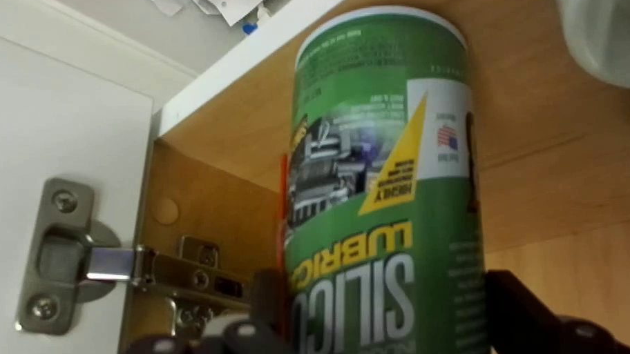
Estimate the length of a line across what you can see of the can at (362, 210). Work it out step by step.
Physical size ≈ 6.0 cm
Opposite edges: (283, 217), (479, 202)
Apparent size = √((479 - 283)² + (217 - 202)²) = 197 px
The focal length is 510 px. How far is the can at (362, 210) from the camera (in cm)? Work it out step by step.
Depth = focal length × physical size / apparent size = 510 × 6.0 / 197 = 15.5 cm
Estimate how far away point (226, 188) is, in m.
0.28
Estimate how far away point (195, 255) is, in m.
0.25
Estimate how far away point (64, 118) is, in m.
0.22
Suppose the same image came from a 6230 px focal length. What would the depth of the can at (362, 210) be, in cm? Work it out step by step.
Depth = focal length × physical size / apparent size = 6230 × 6.0 / 197 = 189.7 cm
